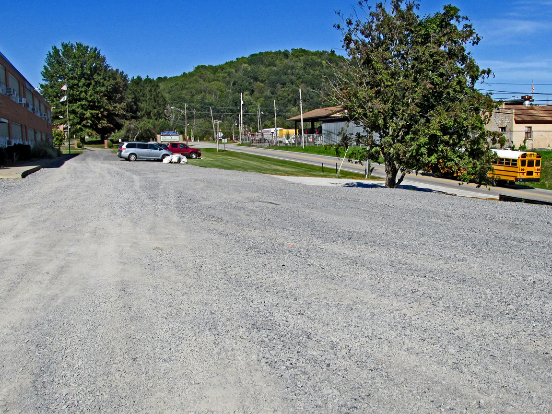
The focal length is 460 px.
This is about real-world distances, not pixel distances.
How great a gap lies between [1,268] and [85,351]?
354 centimetres

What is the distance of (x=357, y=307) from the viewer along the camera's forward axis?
5241 mm

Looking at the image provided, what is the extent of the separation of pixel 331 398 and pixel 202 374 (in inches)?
43.1

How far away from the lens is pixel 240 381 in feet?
12.3

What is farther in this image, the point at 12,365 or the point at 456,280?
the point at 456,280

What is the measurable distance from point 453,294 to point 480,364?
170 cm

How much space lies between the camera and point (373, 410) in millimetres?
3366

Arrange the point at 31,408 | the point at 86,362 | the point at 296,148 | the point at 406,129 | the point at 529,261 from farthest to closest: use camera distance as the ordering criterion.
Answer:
the point at 296,148
the point at 406,129
the point at 529,261
the point at 86,362
the point at 31,408

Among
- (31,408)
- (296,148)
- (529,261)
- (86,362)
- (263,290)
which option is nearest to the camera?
(31,408)

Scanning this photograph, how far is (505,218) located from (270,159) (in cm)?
4186

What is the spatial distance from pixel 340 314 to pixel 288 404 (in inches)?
68.1

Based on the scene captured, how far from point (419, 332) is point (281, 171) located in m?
34.4

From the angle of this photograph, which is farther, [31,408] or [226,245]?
[226,245]

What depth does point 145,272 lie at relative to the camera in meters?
6.64

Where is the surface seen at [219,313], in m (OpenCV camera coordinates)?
(-0.63, 1.19, 5.07)

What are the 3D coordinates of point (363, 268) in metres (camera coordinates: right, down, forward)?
(1.30, 0.91, 6.76)

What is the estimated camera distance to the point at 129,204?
12870 mm

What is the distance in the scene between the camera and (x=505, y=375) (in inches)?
150

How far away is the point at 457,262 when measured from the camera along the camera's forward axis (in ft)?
23.2

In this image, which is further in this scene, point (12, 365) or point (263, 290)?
point (263, 290)

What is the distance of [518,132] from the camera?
168 ft

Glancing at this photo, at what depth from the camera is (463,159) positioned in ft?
66.1

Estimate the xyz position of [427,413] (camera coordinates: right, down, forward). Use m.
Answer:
(1.10, 1.50, 3.34)
